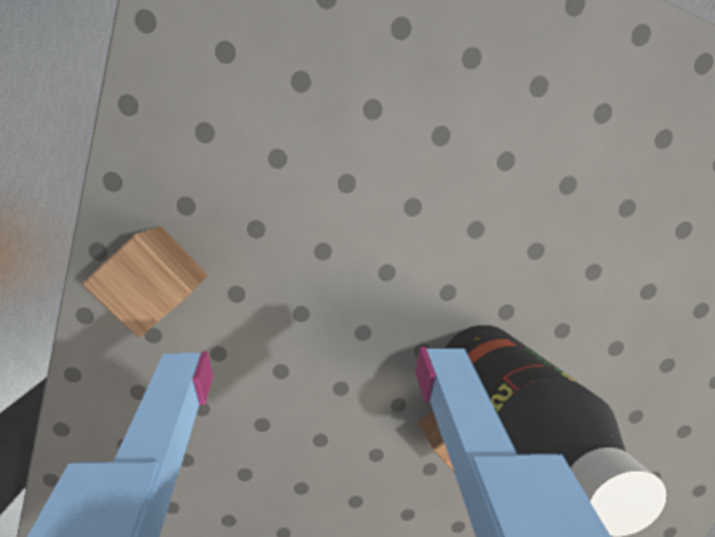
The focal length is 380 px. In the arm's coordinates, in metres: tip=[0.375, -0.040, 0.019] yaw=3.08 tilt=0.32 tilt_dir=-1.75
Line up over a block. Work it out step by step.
Block: pixel (145, 279)
Spot straight below the gripper: (306, 287)
Gap right in the image ≈ -0.083 m
Gap up in the image ≈ 0.017 m
Image right, in the arm's axes = (cos(yaw), sin(yaw)) = (cos(3.08), sin(3.08)) = (-0.998, 0.062)
Image up, in the arm's axes = (-sin(yaw), cos(yaw)) = (-0.062, -0.998)
Move = gap right · image right + gap up · image up = -0.083 · (-0.998, 0.062) + 0.017 · (-0.062, -0.998) = (0.082, -0.022) m
Target = tip + move = (0.375, -0.040) + (0.082, -0.022) = (0.457, -0.062) m
Length of the move = √(0.082² + (-0.022)²) = 0.085 m
Lined up before moving (within 0.02 m)? 0.085 ≥ 0.02, so no
